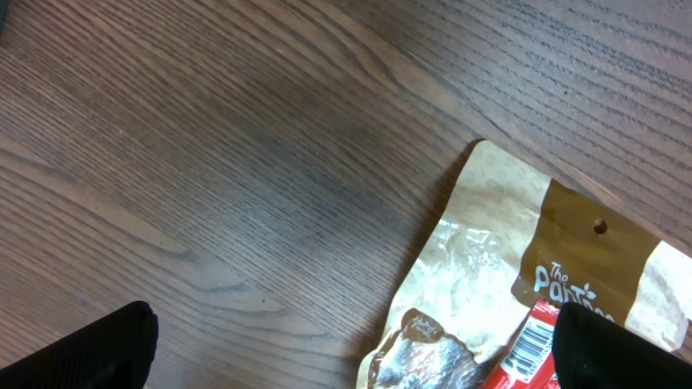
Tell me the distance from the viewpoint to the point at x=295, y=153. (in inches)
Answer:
About 8.0 in.
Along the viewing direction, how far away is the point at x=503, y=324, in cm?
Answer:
About 18.7 cm.
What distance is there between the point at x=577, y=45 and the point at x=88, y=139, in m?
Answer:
About 0.260 m.
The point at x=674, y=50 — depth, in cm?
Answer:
About 16.6 cm.
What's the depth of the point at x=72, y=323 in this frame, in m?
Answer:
About 0.263 m.
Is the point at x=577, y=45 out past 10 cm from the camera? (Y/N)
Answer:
Y.
